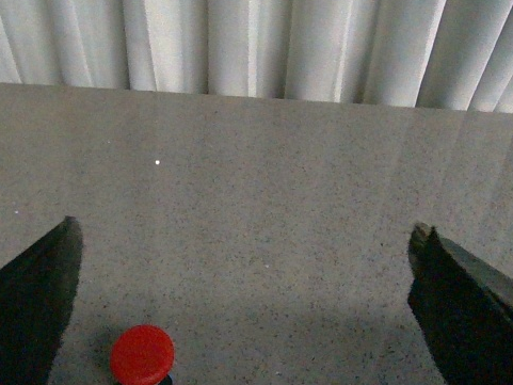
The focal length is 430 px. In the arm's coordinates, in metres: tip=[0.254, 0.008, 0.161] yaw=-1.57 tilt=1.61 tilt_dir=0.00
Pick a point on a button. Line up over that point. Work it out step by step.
Button: pixel (142, 355)
Where the gripper would land: below the image
Error right in the image ≈ -0.041 m
Error up in the image ≈ 0.083 m
Image right, in the arm's axes = (cos(yaw), sin(yaw)) = (cos(-1.57), sin(-1.57)) = (0.001, -1.000)
Image up, in the arm's axes = (-sin(yaw), cos(yaw)) = (1.000, 0.001)
Move = error right · image right + error up · image up = -0.041 · (0.001, -1.000) + 0.083 · (1.000, 0.001) = (0.083, 0.041) m
Goal = tip + move = (0.254, 0.008) + (0.083, 0.041) = (0.337, 0.049) m
Distance to move = √(0.083² + 0.041²) = 0.093 m
Lined up before moving (within 0.02 m)? 0.093 ≥ 0.02, so no
